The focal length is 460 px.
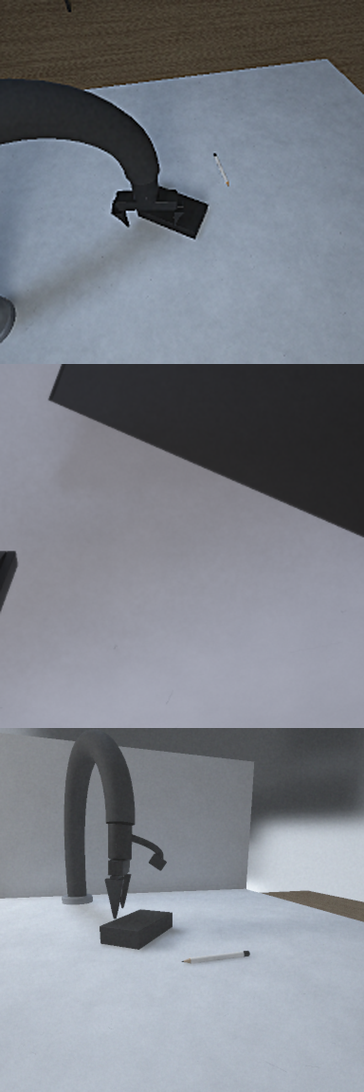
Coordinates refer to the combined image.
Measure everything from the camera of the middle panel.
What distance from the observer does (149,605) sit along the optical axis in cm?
17.2

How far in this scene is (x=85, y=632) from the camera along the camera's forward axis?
17.8cm

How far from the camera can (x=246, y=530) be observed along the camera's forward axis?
156 millimetres

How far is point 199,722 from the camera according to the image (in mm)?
219

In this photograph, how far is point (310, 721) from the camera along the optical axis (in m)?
0.224

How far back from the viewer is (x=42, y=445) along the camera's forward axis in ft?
0.427

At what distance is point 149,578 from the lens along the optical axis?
16.4 centimetres

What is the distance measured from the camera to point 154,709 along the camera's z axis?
0.690 ft
